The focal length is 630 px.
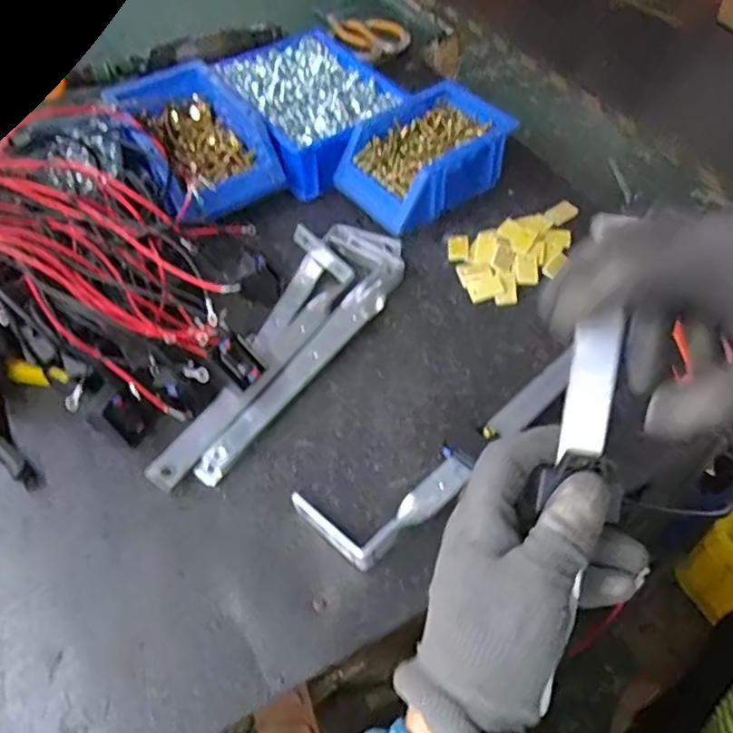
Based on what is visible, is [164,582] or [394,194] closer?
[164,582]

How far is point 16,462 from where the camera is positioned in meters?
0.47

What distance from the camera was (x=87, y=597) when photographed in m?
0.42

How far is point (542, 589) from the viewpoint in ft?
0.86

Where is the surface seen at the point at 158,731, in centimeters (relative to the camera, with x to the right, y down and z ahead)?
(-12.0, 21.0, 36.3)

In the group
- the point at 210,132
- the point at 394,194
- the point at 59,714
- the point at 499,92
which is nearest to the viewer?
the point at 59,714

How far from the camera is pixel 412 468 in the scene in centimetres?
46.4

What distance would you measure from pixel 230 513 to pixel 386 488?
11.2cm

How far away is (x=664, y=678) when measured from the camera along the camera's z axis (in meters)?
1.07

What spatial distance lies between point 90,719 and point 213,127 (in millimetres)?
560

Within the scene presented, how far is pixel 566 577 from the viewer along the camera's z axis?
0.879 feet

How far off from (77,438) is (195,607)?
0.560 ft

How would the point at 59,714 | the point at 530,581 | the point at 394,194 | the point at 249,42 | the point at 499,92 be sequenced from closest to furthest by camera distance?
1. the point at 530,581
2. the point at 59,714
3. the point at 394,194
4. the point at 249,42
5. the point at 499,92

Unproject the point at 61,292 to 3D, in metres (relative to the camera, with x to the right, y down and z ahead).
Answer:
(-0.231, -0.056, 0.478)

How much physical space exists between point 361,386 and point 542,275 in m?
0.20

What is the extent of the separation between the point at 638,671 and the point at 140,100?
1152 millimetres

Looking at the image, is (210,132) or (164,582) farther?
(210,132)

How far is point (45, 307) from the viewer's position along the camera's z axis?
1.513ft

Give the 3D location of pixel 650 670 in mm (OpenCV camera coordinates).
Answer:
(489, 523, 1084)

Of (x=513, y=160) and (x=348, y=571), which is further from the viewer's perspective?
(x=513, y=160)

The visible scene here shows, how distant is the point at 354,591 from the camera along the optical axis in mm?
409

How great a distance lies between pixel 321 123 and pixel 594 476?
49.8 centimetres

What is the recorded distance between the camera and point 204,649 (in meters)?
0.39
